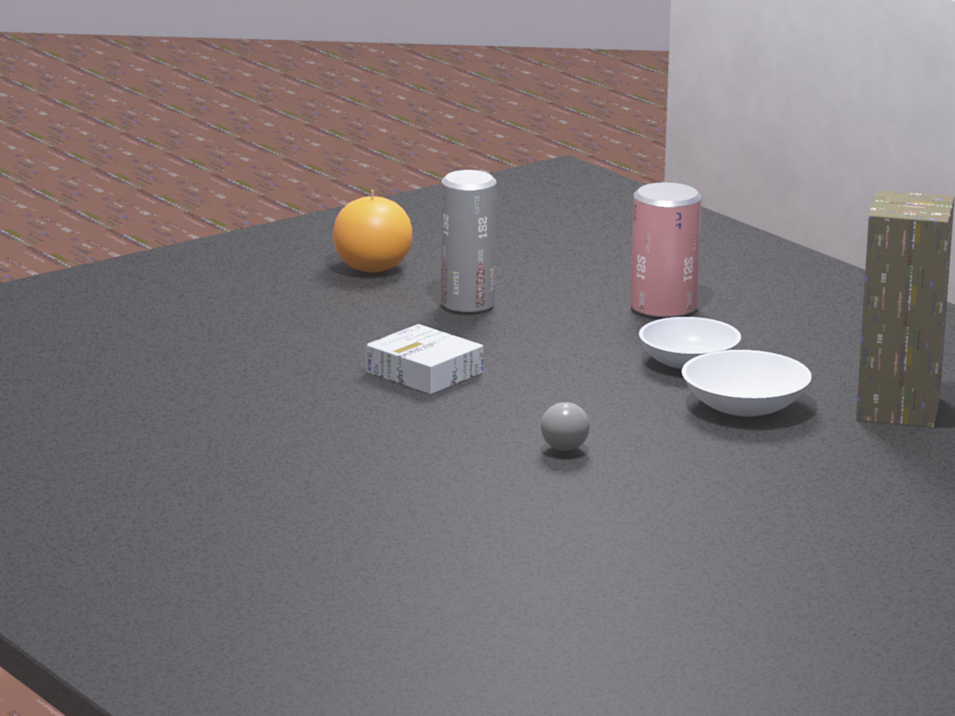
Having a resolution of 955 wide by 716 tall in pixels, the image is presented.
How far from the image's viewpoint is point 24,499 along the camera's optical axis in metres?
2.531

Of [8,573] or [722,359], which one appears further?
[722,359]

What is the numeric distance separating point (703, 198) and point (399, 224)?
0.595m

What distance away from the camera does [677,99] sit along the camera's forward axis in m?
3.519

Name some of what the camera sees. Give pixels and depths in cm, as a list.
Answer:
- bowl (746,381): 277.6 cm

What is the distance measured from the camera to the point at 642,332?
283.8 cm

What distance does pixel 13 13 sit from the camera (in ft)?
21.597

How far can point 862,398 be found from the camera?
8.870 feet

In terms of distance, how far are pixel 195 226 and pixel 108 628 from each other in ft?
10.230

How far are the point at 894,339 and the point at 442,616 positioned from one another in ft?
1.873

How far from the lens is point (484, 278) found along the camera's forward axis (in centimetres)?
294.5

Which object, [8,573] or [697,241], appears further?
[697,241]

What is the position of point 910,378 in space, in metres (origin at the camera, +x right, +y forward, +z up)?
(0.387, 2.686, -0.018)

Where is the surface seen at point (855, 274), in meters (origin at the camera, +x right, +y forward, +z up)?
(0.387, 3.077, 0.085)

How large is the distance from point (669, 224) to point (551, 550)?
55.7cm

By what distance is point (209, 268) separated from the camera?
307.3 cm

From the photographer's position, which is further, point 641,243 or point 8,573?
point 641,243

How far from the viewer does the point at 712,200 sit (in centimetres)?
350.7
